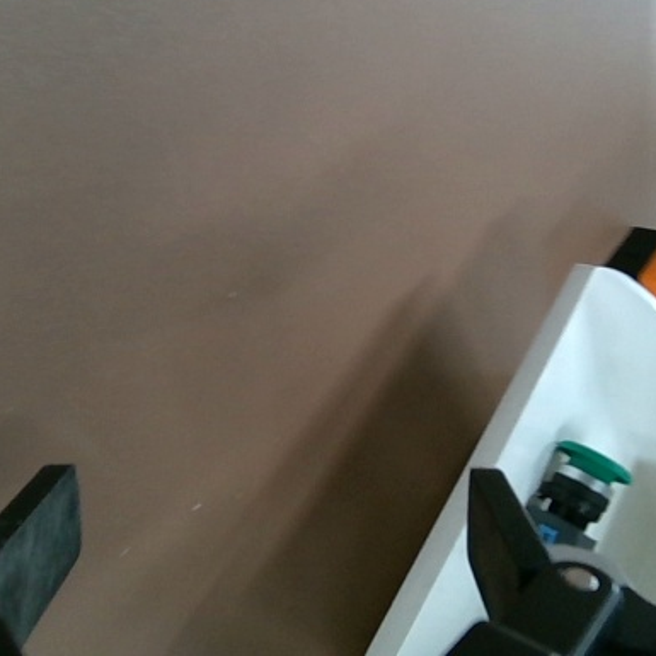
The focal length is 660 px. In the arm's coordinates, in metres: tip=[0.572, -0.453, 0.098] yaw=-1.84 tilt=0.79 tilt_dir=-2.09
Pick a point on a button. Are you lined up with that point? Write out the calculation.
Button: at (586, 474)
Where the gripper would land if lowered vertically: (83, 377)
Gap right in the image ≈ 0.226 m
Gap up in the image ≈ -0.105 m
Image right, in the arm's axes = (cos(yaw), sin(yaw)) = (cos(-1.84), sin(-1.84)) = (-0.266, -0.964)
Image up, in the arm's axes = (-sin(yaw), cos(yaw)) = (0.964, -0.266)
Move = gap right × image right + gap up × image up = 0.226 × (-0.266, -0.964) + (-0.105) × (0.964, -0.266) = (-0.161, -0.190) m
Target = tip + move = (0.572, -0.453) + (-0.161, -0.190) = (0.411, -0.643) m
Distance to move = √((-0.161)² + (-0.190)²) = 0.249 m
Lined up (within 0.02 m)? 0.249 ≥ 0.02, so no
